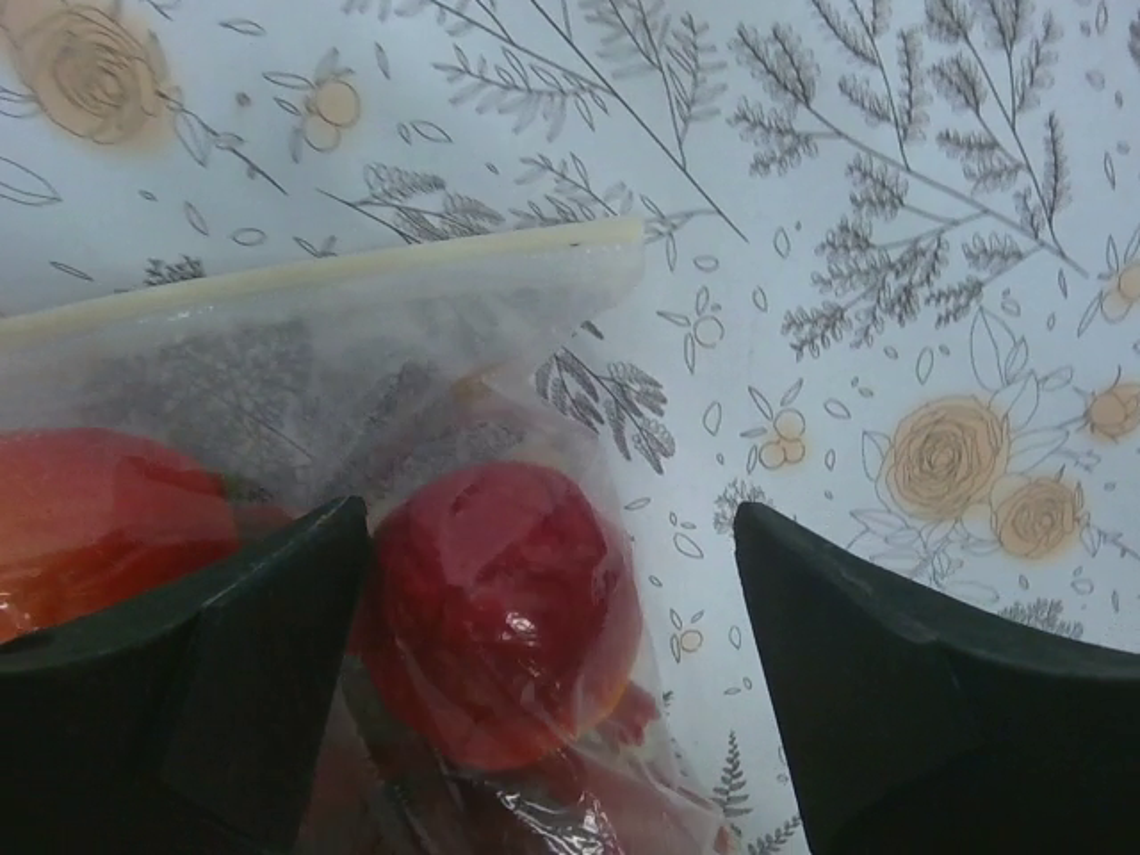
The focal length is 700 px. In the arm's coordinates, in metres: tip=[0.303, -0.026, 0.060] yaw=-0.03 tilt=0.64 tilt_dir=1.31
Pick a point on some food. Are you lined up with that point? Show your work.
Food: at (113, 515)
Spot straight below the gripper: (549, 518)
Error right in the picture ≈ -0.085 m
Error up in the picture ≈ 0.005 m
Picture right, in the arm's axes = (cos(yaw), sin(yaw)) = (cos(-0.03), sin(-0.03)) = (1.000, -0.030)
Picture up, in the arm's axes = (-sin(yaw), cos(yaw)) = (0.030, 1.000)
Move = error right · picture right + error up · picture up = -0.085 · (1.000, -0.030) + 0.005 · (0.030, 1.000) = (-0.085, 0.008) m
Target = tip + move = (0.303, -0.026) + (-0.085, 0.008) = (0.218, -0.018) m
Distance to move = √((-0.085)² + 0.008²) = 0.085 m
Lined up (within 0.02 m)? 0.085 ≥ 0.02, so no
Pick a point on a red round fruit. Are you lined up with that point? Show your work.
Red round fruit: at (501, 633)
Spot straight below the gripper: (549, 518)
Error right in the picture ≈ -0.013 m
Error up in the picture ≈ -0.014 m
Picture right, in the arm's axes = (cos(yaw), sin(yaw)) = (cos(-0.03), sin(-0.03)) = (1.000, -0.030)
Picture up, in the arm's axes = (-sin(yaw), cos(yaw)) = (0.030, 1.000)
Move = error right · picture right + error up · picture up = -0.013 · (1.000, -0.030) + (-0.014) · (0.030, 1.000) = (-0.013, -0.014) m
Target = tip + move = (0.303, -0.026) + (-0.013, -0.014) = (0.290, -0.040) m
Distance to move = √((-0.013)² + (-0.014)²) = 0.019 m
Lined up (within 0.02 m)? 0.019 < 0.02, so yes
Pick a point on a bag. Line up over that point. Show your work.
Bag: at (184, 417)
Spot straight below the gripper: (549, 518)
Error right in the picture ≈ -0.086 m
Error up in the picture ≈ 0.014 m
Picture right, in the arm's axes = (cos(yaw), sin(yaw)) = (cos(-0.03), sin(-0.03)) = (1.000, -0.030)
Picture up, in the arm's axes = (-sin(yaw), cos(yaw)) = (0.030, 1.000)
Move = error right · picture right + error up · picture up = -0.086 · (1.000, -0.030) + 0.014 · (0.030, 1.000) = (-0.086, 0.017) m
Target = tip + move = (0.303, -0.026) + (-0.086, 0.017) = (0.217, -0.009) m
Distance to move = √((-0.086)² + 0.017²) = 0.088 m
Already lined up (within 0.02 m)? 0.088 ≥ 0.02, so no
